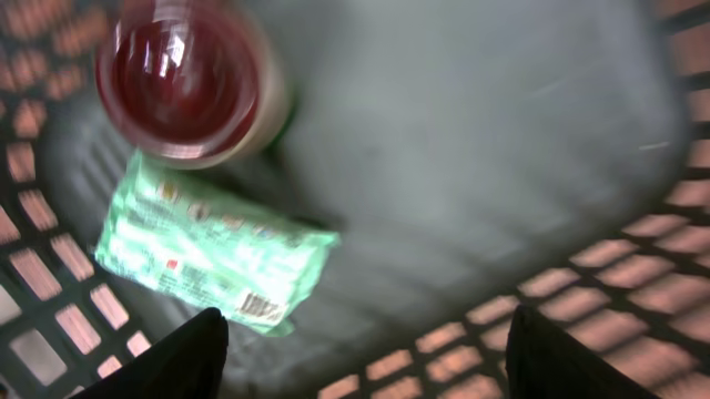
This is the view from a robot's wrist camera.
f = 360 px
farther from lens, the point at (x=112, y=62) or the point at (x=203, y=330): point at (x=112, y=62)
camera-to-point at (x=473, y=114) distance (cm): 22.4
more remote of the point at (x=37, y=294) and the point at (x=630, y=96): point at (x=630, y=96)
the point at (x=414, y=245) camera range (cm): 23.6
camera range to the point at (x=492, y=278) (cm): 23.7
